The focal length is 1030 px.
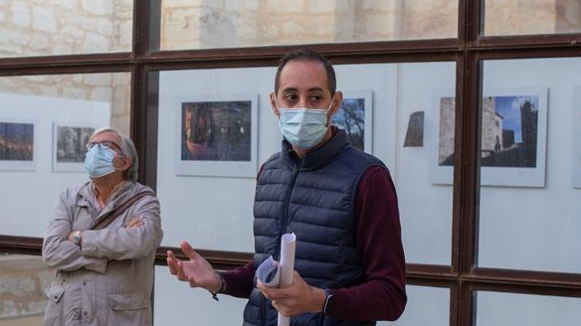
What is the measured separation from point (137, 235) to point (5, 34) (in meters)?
2.72

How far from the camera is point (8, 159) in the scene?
21.7ft

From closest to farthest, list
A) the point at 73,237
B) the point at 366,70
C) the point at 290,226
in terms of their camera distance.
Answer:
the point at 290,226 < the point at 73,237 < the point at 366,70

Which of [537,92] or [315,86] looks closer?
[315,86]

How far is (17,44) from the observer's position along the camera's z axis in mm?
6614

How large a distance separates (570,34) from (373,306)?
2.39 m

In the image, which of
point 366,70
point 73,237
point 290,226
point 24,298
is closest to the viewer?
point 290,226

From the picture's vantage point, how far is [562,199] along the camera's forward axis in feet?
16.0

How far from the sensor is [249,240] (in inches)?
224

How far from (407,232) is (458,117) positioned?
2.10 ft

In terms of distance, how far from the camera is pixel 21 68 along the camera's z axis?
6.54m

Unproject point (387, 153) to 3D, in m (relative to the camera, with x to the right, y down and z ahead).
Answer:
(0.50, -0.05, 5.32)

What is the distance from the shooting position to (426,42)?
5172 mm

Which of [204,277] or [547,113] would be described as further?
[547,113]

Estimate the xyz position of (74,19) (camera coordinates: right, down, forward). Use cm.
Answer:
(-136, -90, 642)

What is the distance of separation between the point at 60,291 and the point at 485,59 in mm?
2320

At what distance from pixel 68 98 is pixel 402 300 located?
3.82 metres

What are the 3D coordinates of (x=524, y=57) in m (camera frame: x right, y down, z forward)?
(1.12, -0.50, 4.99)

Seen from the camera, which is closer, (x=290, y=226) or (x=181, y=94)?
(x=290, y=226)

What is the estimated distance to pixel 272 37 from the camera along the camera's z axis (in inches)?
224

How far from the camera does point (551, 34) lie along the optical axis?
16.1ft

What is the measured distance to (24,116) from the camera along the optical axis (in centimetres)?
655

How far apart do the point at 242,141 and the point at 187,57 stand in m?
0.60
